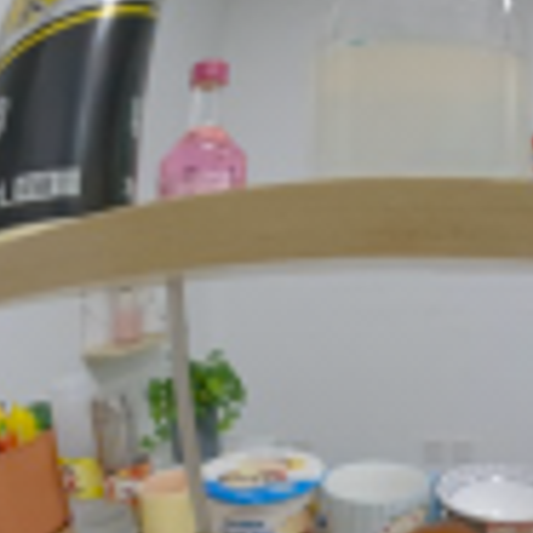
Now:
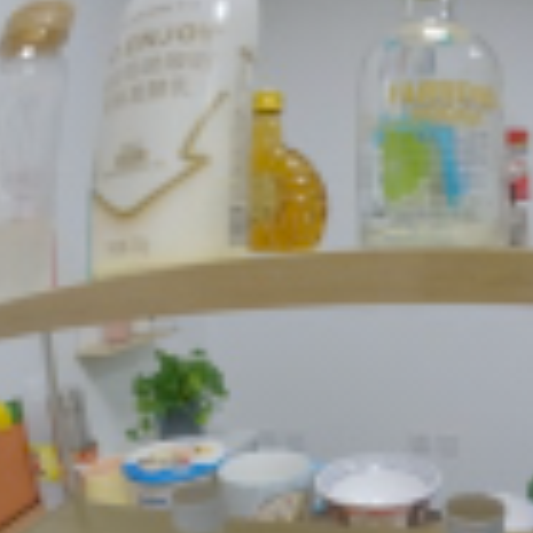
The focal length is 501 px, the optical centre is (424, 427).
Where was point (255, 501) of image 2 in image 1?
[378, 521]
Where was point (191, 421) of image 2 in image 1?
[210, 430]
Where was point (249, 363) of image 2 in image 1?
[255, 367]
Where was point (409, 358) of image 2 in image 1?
[425, 362]
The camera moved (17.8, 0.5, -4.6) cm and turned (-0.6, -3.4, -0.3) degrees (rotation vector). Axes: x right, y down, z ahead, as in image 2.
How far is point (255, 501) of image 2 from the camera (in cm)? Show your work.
Same point in image 1: (378, 521)
Lens distortion: too large to triangulate
Estimated depth ~ 55.3 cm
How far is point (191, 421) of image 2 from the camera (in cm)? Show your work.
Same point in image 1: (210, 430)
Lens distortion: too large to triangulate
Estimated depth ~ 136.0 cm
